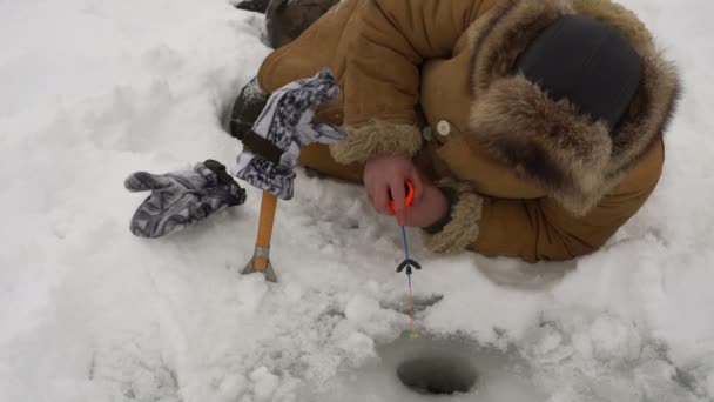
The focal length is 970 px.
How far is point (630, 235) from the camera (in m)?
1.752
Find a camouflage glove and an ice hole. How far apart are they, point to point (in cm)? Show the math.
Camouflage glove: at (285, 134), depth ~ 155.3 cm
Ice hole: at (437, 375), depth ~ 158.5 cm
Gap in the image plane ~ 46.2 cm
Depth gap = 158.5 - 155.3 = 3.2 cm
Total distance = sqrt(gap in the image plane**2 + depth gap**2) = sqrt(46.2**2 + 3.2**2) = 46.3 cm
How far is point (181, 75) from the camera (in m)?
2.043
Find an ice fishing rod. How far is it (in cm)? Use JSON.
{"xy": [406, 258], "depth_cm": 158.6}
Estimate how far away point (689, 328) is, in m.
1.590
